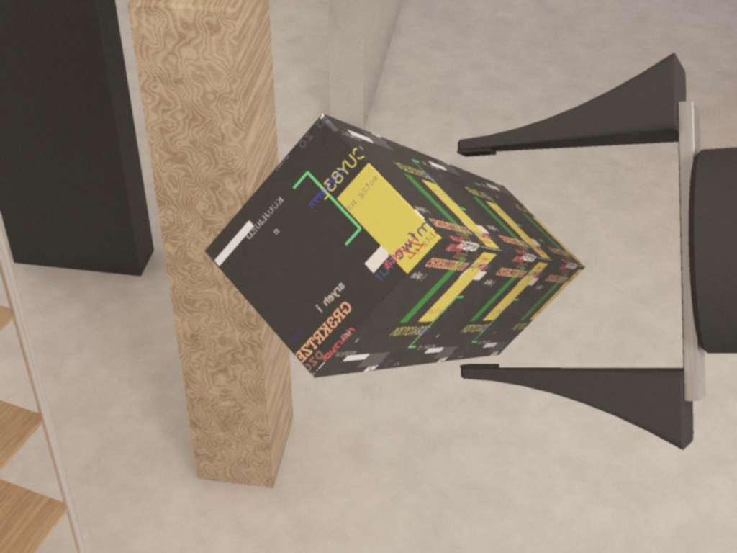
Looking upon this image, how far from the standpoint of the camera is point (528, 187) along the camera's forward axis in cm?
239.0

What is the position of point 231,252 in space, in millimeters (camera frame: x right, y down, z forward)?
(-48, -8, 376)

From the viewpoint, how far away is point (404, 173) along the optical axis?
38.7 cm

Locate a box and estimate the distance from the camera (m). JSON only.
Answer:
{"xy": [387, 255], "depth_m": 0.353}

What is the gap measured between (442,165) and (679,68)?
0.347 feet

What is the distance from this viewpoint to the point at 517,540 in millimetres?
1659

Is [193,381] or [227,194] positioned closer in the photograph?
[227,194]

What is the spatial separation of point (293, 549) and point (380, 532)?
0.450ft

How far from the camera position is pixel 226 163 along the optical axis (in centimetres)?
133.9

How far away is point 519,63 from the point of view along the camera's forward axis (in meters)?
2.83

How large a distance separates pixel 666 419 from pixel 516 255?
86mm

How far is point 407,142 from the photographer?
8.299ft

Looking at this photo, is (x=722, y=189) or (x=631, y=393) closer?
(x=722, y=189)

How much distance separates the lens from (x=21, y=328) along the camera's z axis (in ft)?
3.67

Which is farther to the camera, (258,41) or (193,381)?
(193,381)

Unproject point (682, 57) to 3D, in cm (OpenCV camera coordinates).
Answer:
(83.4, -58.2, 285.9)

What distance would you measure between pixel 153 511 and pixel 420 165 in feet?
4.54

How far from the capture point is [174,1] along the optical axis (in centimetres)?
121.8
